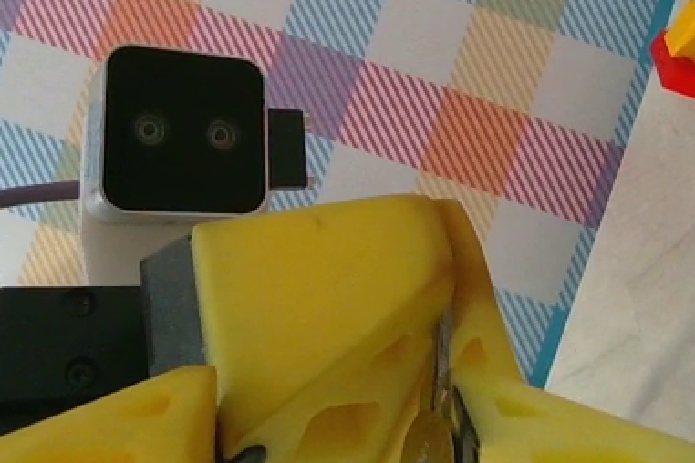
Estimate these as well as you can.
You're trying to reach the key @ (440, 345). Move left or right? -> Right.
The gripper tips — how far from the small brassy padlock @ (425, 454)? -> 0.6 inches.
